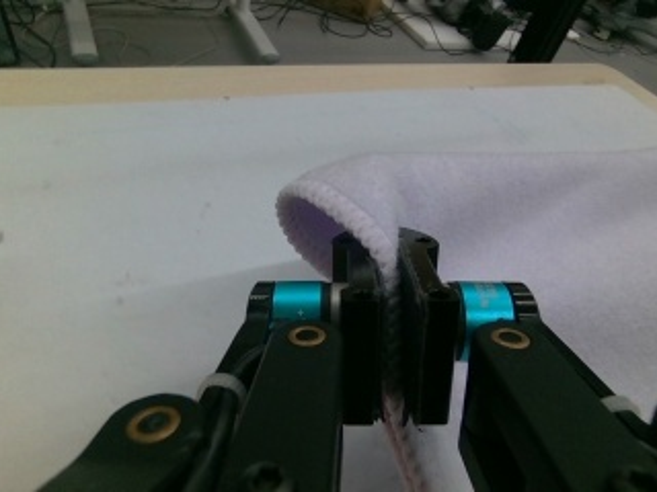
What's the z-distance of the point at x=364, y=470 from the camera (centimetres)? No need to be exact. Approximately 15 centimetres
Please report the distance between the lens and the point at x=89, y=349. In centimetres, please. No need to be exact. Approximately 16 centimetres
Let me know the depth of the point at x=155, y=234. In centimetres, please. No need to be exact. Approximately 20 centimetres
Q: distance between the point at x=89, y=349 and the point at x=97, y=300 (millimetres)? Approximately 21 millimetres
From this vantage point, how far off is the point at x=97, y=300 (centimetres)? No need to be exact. Approximately 17 centimetres
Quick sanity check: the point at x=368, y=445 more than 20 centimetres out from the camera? No
